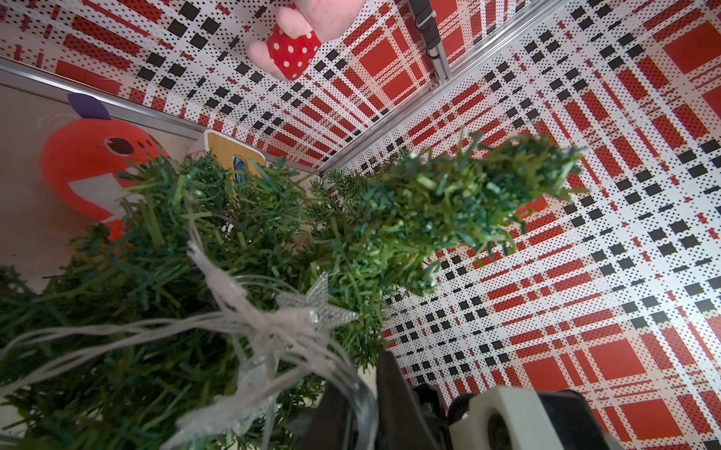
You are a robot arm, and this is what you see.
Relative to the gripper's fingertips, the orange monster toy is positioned 0.282 m left, 0.034 m up and 0.203 m forward.
